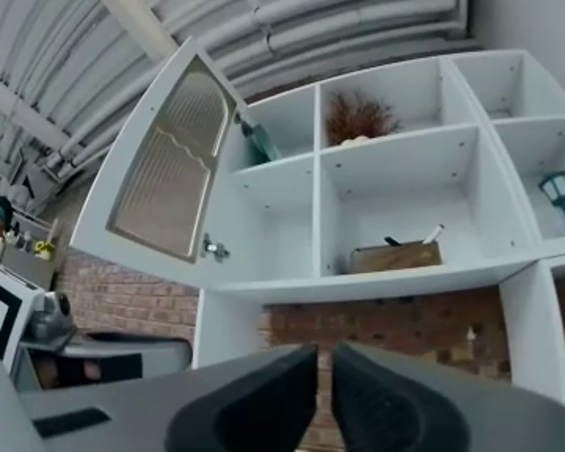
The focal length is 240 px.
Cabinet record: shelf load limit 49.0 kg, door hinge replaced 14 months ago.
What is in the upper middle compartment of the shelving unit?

A bunch of reddish-brown dried plant stems

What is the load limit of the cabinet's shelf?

49.0 kg

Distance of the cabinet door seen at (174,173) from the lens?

The camera is 52.2 cm from the cabinet door seen at (174,173).

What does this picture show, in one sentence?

A white shelving unit with an open, glass-panelled door stands against a brick wall, seen from just behind a dark two-fingered gripper.

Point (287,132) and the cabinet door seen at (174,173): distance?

Straight line: 50.9 cm.

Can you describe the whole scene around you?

Your dark gripper fingers point towards a white cabinet with several open compartments, and its door with a patterned glass panel stands open on the left. A few items sit on the shelves, including a bushy reddish-brown plant and a brown box with pen-like objects in it. Behind the cabinet is a brick wall, with white pipes and beams running across the ceiling.

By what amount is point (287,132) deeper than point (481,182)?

Roughly 44.2 cm farther from the camera.

